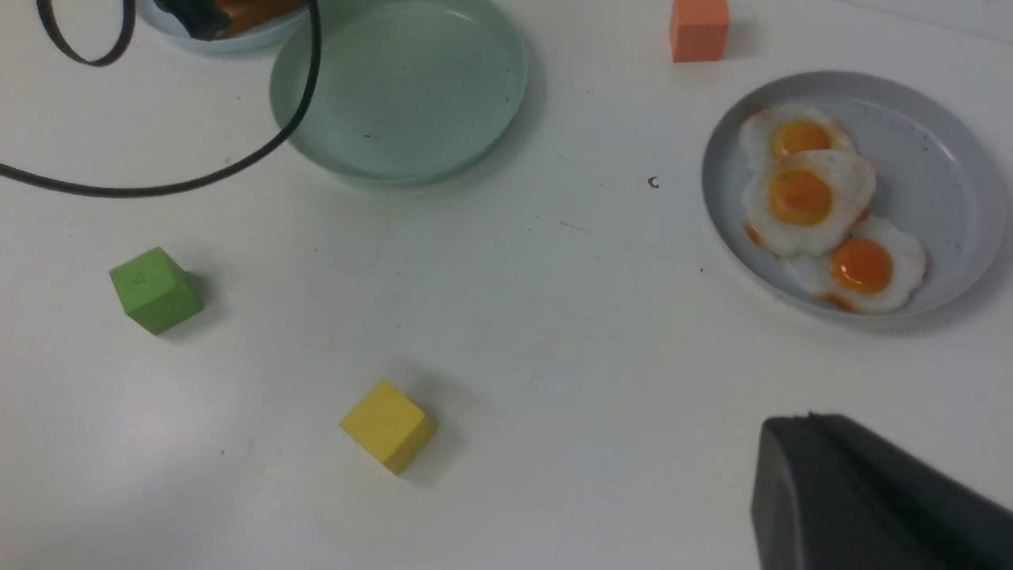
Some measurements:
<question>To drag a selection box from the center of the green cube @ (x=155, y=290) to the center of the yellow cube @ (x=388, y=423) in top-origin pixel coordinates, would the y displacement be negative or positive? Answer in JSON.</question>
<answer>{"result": "positive"}</answer>
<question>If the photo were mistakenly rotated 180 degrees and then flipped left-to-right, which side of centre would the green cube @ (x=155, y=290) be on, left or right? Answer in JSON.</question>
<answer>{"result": "left"}</answer>
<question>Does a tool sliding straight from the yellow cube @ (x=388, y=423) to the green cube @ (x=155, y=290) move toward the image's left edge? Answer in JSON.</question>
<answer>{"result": "yes"}</answer>
